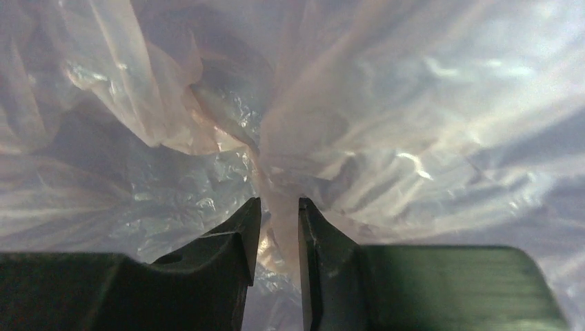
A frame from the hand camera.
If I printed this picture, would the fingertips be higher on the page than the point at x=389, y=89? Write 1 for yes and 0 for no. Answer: 0.
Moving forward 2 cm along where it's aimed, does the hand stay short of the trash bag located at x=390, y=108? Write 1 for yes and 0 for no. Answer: 1
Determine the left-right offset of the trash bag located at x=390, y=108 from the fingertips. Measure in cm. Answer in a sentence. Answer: In the left-right direction, the trash bag located at x=390, y=108 is displaced from the claw by 6 cm to the right.
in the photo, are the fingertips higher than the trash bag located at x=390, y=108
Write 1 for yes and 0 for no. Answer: 0.
